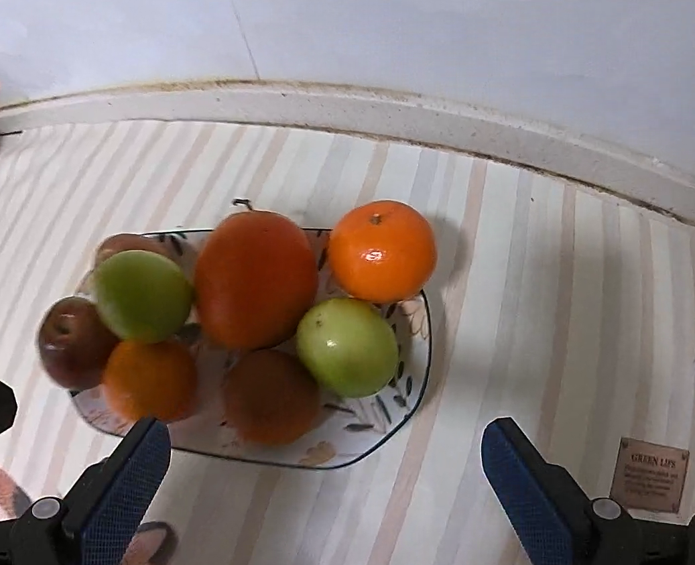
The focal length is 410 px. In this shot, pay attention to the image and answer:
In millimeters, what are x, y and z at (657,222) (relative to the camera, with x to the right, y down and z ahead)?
(282, -58, 297)

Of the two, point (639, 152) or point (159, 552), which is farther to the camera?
point (639, 152)

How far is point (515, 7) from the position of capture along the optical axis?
211 millimetres

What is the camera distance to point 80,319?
23.3cm

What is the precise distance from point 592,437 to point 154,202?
41.1cm

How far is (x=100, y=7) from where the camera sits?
268 millimetres

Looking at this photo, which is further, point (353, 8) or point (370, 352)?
point (353, 8)

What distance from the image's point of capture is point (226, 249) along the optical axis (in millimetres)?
223

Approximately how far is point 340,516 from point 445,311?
155mm

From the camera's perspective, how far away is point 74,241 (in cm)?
34.8

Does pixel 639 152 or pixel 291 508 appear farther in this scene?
pixel 639 152

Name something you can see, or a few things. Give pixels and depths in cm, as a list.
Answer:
- bright mandarin [383,249]: 22.1 cm

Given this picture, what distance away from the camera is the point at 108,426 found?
24.2 cm

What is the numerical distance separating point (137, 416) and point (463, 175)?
0.998ft

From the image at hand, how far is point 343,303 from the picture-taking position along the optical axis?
0.224 metres

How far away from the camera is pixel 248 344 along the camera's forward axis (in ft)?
0.767

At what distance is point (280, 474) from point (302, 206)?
0.671 feet

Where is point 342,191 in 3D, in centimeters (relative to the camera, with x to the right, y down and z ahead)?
(-0.4, -7.5, 33.5)
